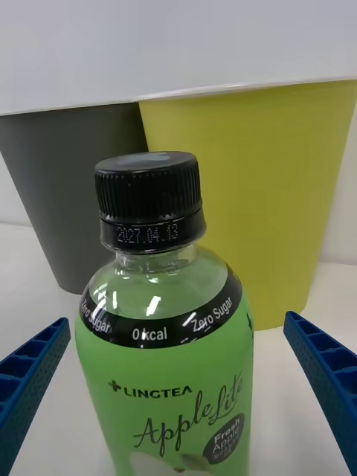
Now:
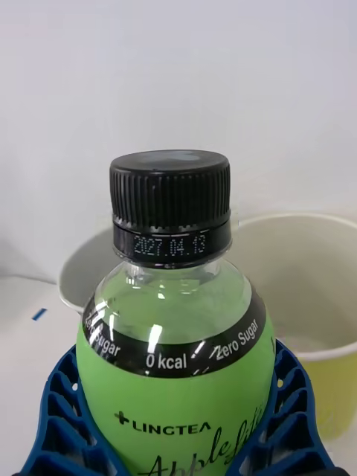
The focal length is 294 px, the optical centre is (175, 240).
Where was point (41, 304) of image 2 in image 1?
out of view
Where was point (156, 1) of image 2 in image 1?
out of view
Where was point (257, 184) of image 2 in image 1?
[220, 55]
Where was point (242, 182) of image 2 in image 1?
[205, 54]
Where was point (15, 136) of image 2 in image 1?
out of view
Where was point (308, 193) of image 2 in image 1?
[268, 62]
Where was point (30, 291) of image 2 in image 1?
out of view
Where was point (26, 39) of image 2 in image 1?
out of view
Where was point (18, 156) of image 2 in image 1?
out of view
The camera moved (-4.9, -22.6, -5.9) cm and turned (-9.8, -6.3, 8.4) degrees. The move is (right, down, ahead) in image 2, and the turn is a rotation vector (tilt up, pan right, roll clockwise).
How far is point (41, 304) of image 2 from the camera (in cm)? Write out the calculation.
Same point in image 1: out of view, so can't triangulate
Depth: about 72.2 cm
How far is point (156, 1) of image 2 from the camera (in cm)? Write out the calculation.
Same point in image 1: out of view, so can't triangulate
Depth: about 30.2 cm
